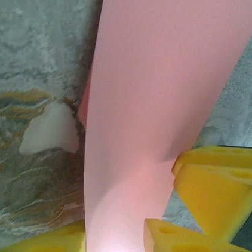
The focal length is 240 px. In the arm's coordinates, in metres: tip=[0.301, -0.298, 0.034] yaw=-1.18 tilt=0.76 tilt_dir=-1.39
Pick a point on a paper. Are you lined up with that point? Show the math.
Paper: pixel (159, 90)
Spot straight below the gripper: (91, 207)
Gap right in the image: about 0.039 m
Gap up in the image: about 0.045 m
Image right, in the arm's axes = (cos(yaw), sin(yaw)) = (cos(-1.18), sin(-1.18)) = (0.381, -0.925)
Image up, in the arm's axes = (-sin(yaw), cos(yaw)) = (0.925, 0.381)
Move = gap right * image right + gap up * image up = 0.039 * (0.381, -0.925) + 0.045 * (0.925, 0.381) = (0.056, -0.019) m
Target = tip + move = (0.301, -0.298) + (0.056, -0.019) = (0.357, -0.317) m
Length of the move = sqrt(0.056^2 + (-0.019)^2) = 0.059 m
Lined up (within 0.02 m)? 0.059 >= 0.02, so no
